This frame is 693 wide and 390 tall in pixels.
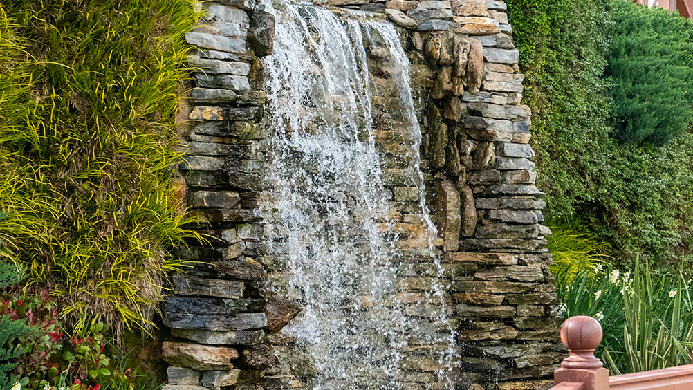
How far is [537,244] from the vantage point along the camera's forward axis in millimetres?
5048

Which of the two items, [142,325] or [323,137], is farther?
[323,137]

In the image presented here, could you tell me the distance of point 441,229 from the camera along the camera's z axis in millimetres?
5051

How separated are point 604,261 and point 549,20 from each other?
8.14ft

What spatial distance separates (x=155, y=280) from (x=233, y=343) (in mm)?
501

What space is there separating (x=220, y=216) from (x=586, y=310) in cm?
310

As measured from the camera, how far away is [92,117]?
3.37 metres

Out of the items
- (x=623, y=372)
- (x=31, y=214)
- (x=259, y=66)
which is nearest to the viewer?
(x=31, y=214)

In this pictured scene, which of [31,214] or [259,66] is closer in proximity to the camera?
[31,214]

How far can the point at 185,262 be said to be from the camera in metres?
3.54

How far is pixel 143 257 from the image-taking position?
3418mm

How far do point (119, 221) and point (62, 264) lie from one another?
0.33 m

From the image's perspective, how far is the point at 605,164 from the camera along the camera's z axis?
24.3 ft

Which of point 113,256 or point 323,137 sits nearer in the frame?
point 113,256

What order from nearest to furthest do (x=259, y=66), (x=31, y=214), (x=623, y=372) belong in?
1. (x=31, y=214)
2. (x=259, y=66)
3. (x=623, y=372)

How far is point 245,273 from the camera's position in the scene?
11.7 feet

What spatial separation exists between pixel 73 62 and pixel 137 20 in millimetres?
399

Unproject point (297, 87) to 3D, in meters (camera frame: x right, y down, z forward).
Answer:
(-0.33, -0.72, 4.65)

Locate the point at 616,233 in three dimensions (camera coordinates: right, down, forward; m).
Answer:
(2.89, 0.41, 7.45)

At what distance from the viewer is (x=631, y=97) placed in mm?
7611

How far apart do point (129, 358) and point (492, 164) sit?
286 centimetres

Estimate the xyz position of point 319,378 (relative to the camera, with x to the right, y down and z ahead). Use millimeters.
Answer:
(-168, 1160, 4396)

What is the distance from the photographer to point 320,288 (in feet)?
15.0
